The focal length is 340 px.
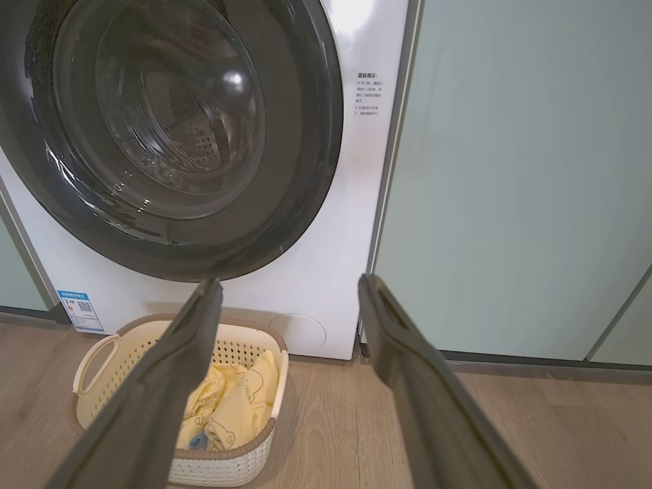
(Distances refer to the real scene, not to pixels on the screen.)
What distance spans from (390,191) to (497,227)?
0.543 feet

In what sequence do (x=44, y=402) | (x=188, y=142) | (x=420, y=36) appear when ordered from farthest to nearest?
(x=44, y=402), (x=188, y=142), (x=420, y=36)

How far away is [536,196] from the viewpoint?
0.47 m

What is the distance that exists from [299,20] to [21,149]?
0.43m

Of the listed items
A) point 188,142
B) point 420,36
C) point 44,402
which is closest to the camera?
point 420,36

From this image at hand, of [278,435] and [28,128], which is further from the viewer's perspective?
[278,435]

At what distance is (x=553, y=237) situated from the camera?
1.671 ft

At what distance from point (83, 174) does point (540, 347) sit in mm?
823

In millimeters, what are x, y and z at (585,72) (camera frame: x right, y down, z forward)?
(293, -195, 392)

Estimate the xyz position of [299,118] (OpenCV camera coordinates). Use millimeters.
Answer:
(-30, -147, 388)

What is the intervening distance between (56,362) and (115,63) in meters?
0.61

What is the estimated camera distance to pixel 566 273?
0.54 m

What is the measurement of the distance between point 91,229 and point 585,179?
0.71 meters

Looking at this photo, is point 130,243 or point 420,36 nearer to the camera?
point 420,36

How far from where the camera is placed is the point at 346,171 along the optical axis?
46.0cm

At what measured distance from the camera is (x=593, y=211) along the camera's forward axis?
19.17 inches

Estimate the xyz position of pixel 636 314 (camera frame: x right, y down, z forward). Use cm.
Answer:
(51.7, 11.6, 58.7)

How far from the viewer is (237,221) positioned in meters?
0.48

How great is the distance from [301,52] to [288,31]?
0.02 m

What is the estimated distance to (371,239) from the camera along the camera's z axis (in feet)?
1.70

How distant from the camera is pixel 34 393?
1.879 ft

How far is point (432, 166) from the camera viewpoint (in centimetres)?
45.6

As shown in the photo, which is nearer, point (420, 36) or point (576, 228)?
point (420, 36)
